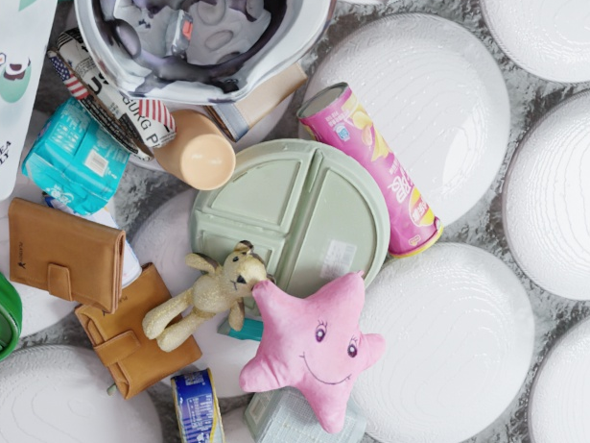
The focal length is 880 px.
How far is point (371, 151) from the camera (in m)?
0.983
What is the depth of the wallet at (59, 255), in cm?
95.0
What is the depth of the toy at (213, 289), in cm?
98.3
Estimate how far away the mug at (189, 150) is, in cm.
94.8
